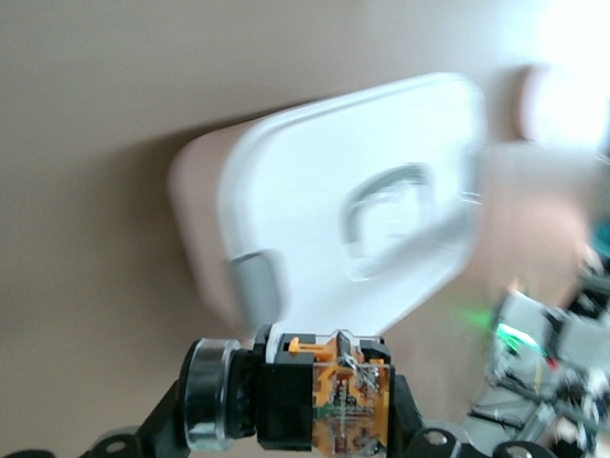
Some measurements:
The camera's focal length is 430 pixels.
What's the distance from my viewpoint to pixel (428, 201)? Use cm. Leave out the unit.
44.4
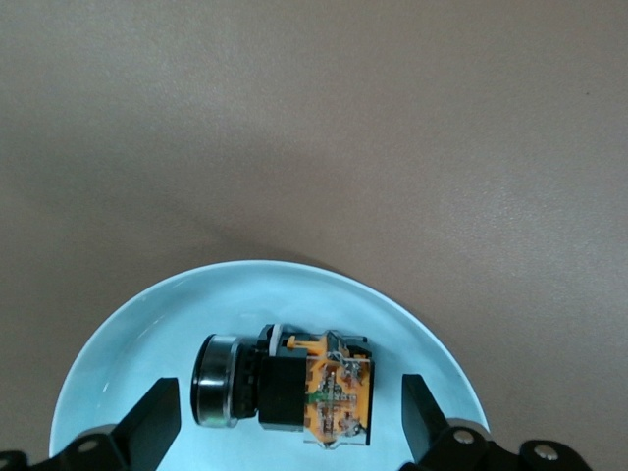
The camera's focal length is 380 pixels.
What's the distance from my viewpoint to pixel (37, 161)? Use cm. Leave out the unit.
17.1
